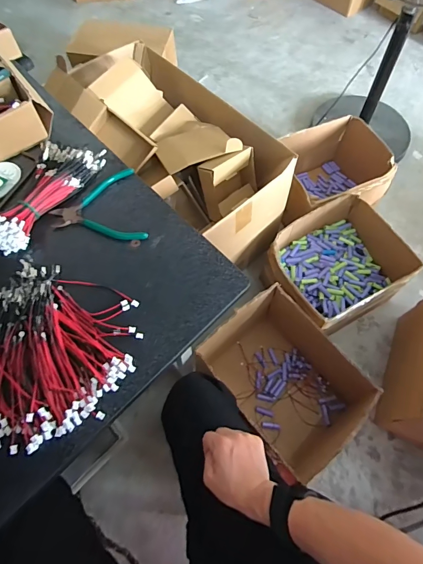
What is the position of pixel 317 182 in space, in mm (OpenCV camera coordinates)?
(441, -418, 1422)

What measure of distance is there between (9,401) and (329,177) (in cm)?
137.8

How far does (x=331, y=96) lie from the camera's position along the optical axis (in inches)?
64.02

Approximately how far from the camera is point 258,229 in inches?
39.11

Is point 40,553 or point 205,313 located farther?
point 40,553

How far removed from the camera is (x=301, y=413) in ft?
3.63

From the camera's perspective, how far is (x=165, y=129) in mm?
1019

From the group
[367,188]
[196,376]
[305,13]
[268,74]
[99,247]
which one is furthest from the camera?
[305,13]

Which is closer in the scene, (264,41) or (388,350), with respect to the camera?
(388,350)

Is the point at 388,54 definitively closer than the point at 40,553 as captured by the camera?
No

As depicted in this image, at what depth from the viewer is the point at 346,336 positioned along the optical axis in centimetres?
118.0

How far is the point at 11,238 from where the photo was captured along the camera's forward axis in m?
0.44

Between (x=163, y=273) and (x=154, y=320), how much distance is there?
58mm

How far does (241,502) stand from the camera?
0.51 metres

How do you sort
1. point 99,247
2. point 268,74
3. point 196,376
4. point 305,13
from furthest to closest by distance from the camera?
point 305,13
point 268,74
point 196,376
point 99,247

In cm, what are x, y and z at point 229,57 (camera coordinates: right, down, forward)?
(10.3, -125.3, 182.2)

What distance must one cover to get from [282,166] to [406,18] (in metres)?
0.74

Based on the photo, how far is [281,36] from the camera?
1.94 metres

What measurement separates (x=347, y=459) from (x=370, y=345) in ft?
1.09

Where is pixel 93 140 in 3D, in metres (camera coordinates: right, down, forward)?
(-0.182, -0.223, 0.540)

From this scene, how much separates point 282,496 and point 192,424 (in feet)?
0.78

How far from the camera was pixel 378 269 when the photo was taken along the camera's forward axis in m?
1.19

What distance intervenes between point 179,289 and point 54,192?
0.22 meters
